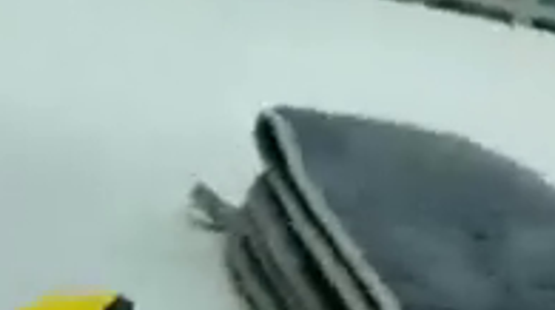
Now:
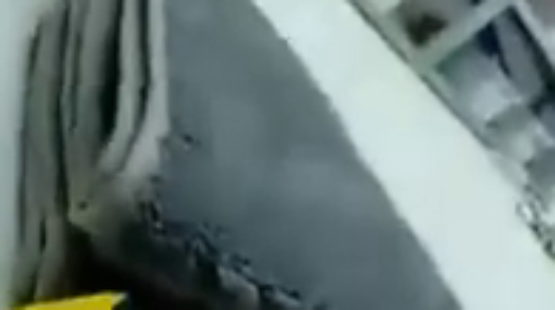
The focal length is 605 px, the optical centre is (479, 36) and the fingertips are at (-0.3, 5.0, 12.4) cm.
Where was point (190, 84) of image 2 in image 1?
[392, 256]
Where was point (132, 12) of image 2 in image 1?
[303, 223]
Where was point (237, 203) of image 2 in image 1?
out of view
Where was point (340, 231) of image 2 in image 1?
out of view
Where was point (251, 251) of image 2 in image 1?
out of view
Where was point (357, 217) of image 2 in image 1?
out of view
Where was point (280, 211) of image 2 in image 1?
[524, 303]
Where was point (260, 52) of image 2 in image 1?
[414, 160]
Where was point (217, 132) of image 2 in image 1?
[438, 279]
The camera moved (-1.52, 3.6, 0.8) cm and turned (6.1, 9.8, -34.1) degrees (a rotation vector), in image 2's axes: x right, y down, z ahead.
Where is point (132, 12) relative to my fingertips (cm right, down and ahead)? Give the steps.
Same point in image 1: (303, 223)
Lens distortion: large, but it mostly cancels out here
Without the rotation = (303, 223) rotated by (-6.1, -9.8, 34.1) degrees = (76, 131)
Parallax in y = 131 - 12 = 119 px
Pixels from centre = 131 - 36 = 95 px
Depth = (focal length * move down - pixels from centre * move ahead) / parallax = (605 * 3.6 - 95 * 0.8) / 119 = (2178 - 76) / 119 = 2102 / 119 = 17.7 cm
Right of the camera: about -11.6 cm
Down from the camera: about -0.8 cm
From the fingertips = (right, down, depth) - fingertips = (-11.6, -0.8, 17.7) - (-0.3, 5.0, 12.4) = (-11.3, -5.8, 5.3) cm
Would closing now pinch that exact spot? no
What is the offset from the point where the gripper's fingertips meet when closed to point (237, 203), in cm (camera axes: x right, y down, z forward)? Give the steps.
Same point in image 1: out of view, so can't triangulate
Estimated depth: about 15.1 cm
Right of the camera: about -6.6 cm
Down from the camera: about 4.5 cm
From the fingertips = (right, down, depth) - fingertips = (-6.6, 4.5, 15.1) - (-0.3, 5.0, 12.4) = (-6.3, -0.5, 2.7) cm
Would closing now pinch that exact spot? no
